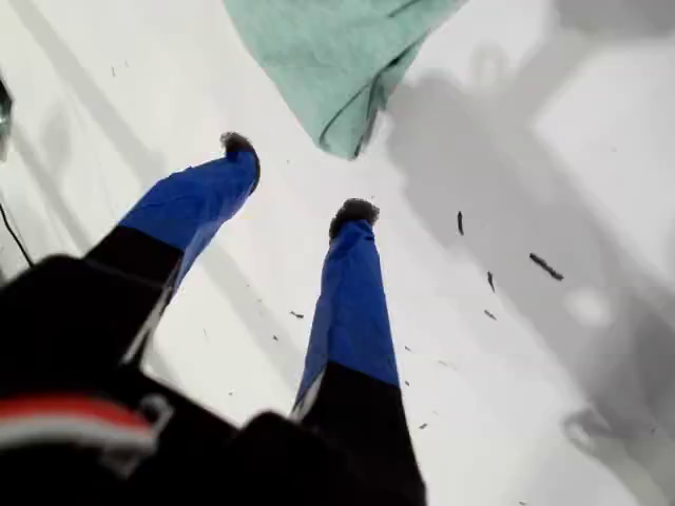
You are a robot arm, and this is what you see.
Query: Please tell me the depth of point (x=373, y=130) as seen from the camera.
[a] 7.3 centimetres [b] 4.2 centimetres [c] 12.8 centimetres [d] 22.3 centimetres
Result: d
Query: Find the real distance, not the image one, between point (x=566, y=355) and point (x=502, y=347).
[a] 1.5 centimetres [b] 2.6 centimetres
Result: b
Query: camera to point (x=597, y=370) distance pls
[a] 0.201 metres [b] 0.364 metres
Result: a
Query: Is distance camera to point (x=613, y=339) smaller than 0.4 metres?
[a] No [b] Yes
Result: b
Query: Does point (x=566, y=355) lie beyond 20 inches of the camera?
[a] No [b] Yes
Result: a
